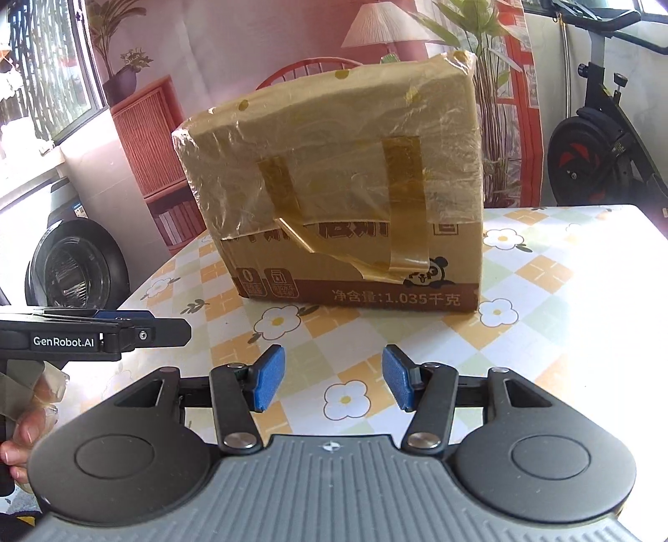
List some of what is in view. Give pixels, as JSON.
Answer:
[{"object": "exercise bike", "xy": [601, 138]}]

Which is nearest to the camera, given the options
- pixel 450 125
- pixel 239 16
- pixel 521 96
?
pixel 450 125

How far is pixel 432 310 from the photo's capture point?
291 millimetres

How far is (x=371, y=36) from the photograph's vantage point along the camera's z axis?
0.60 meters

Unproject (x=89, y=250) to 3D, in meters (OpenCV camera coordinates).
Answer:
(-0.957, -0.094, 0.959)

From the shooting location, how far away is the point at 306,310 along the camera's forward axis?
34.8 cm

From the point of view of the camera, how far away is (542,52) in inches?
33.20

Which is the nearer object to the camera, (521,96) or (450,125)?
(450,125)

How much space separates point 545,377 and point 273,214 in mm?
279

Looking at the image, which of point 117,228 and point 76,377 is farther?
point 117,228

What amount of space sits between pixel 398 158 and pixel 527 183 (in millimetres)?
915

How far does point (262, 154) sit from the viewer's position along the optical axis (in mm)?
252

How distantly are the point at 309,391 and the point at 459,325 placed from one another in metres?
0.15

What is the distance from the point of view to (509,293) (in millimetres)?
281

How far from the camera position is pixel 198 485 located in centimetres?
4.1

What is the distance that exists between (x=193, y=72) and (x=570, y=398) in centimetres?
89.0

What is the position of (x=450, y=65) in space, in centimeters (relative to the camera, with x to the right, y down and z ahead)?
(7.9, -13.9, 16.2)

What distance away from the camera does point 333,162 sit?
0.770 feet
